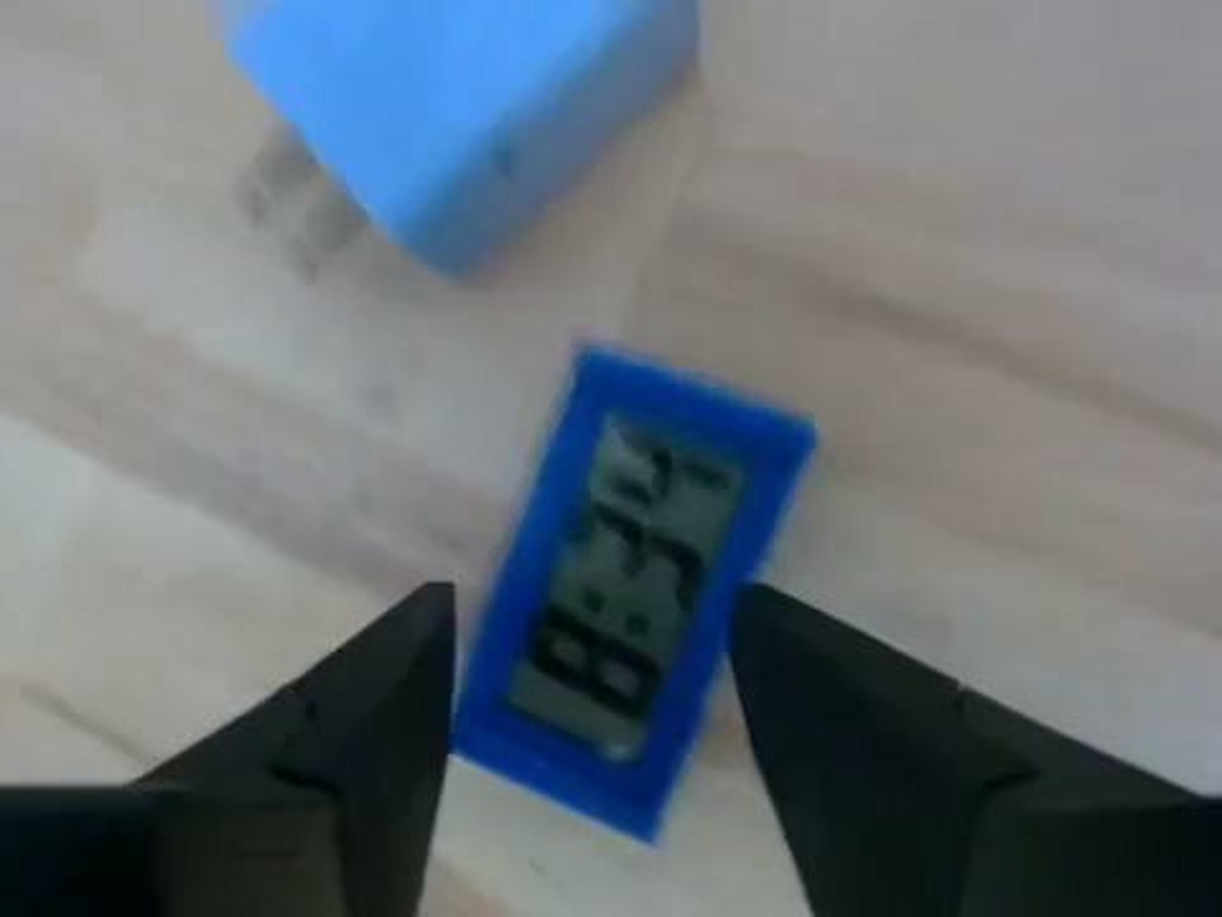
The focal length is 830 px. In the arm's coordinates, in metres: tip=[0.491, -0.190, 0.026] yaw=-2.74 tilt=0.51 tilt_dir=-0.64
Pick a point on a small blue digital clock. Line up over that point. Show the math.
Small blue digital clock: pixel (675, 459)
Going straight down, the gripper lands at: (596, 608)
Gap right in the image ≈ 0.011 m
Gap up in the image ≈ 0.019 m
Image right, in the arm's axes = (cos(yaw), sin(yaw)) = (cos(-2.74), sin(-2.74)) = (-0.920, -0.391)
Image up, in the arm's axes = (-sin(yaw), cos(yaw)) = (0.391, -0.920)
Move = gap right × image right + gap up × image up = 0.011 × (-0.920, -0.391) + 0.019 × (0.391, -0.920) = (-0.003, -0.022) m
Target = tip + move = (0.491, -0.190) + (-0.003, -0.022) = (0.488, -0.212) m
Distance to move = √((-0.003)² + (-0.022)²) = 0.022 m
Lined up to begin with (within 0.02 m)? 0.022 ≥ 0.02, so no
